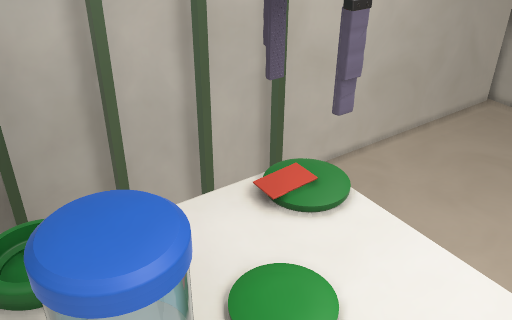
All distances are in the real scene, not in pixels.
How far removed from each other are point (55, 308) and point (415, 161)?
6.799ft

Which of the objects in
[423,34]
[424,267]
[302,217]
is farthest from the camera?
[423,34]

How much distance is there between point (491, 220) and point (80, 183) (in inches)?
57.52

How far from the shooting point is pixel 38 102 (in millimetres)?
1352

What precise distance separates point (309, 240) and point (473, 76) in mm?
2343

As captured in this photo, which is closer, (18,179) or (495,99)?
(18,179)

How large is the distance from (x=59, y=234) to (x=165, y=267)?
72 millimetres

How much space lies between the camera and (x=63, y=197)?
4.988ft

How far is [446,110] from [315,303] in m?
2.34

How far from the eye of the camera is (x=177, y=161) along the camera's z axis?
1713mm

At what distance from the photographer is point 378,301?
49.9 centimetres

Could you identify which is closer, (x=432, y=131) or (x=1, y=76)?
(x=1, y=76)

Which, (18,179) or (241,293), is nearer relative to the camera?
(241,293)

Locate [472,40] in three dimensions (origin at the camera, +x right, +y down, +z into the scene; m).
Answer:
(1.076, -0.594, 2.437)

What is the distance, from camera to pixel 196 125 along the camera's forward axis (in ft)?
5.55

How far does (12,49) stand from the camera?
49.50 inches

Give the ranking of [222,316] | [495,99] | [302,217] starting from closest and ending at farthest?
[222,316] → [302,217] → [495,99]

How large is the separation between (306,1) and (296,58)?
8.09 inches

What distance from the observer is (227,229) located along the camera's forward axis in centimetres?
59.6

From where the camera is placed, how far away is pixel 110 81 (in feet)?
4.39

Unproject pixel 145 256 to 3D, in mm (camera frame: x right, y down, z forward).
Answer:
(-67, 58, 296)

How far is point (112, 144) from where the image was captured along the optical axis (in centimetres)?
142.9

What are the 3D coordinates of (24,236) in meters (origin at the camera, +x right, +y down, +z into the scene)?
(-0.265, 0.088, 0.561)
